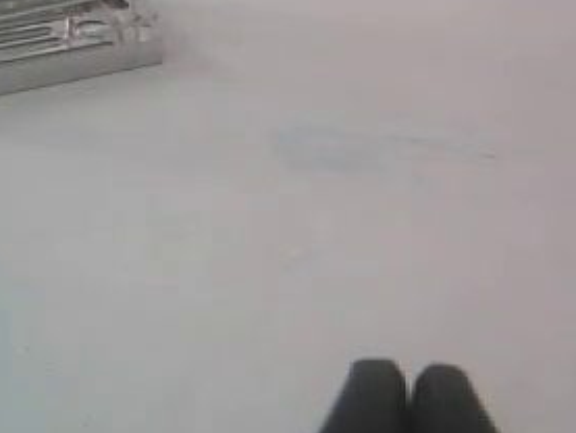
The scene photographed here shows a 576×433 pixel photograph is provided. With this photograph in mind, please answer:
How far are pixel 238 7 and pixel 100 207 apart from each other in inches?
8.42

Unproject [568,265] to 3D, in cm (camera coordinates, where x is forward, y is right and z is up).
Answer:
(42.4, 11.8, -2.1)

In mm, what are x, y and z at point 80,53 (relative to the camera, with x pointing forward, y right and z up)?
(532, -104, 83)

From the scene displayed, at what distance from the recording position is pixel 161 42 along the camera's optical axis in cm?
55.0

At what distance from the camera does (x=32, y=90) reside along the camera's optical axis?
1.712 feet

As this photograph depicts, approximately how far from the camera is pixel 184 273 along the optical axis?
41.0 centimetres

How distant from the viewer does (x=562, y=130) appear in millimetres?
516

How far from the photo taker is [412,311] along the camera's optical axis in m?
0.396

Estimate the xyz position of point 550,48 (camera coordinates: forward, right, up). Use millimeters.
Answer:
(596, 156, 100)

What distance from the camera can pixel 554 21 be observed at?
627 mm

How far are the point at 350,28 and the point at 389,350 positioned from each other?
27.6 cm

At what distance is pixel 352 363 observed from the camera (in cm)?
35.9

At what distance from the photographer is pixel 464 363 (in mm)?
373

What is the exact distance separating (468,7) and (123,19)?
8.45 inches

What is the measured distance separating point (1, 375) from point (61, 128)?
16.1 cm

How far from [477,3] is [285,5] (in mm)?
124

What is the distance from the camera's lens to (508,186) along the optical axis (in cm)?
47.1

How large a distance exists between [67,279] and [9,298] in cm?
2.2
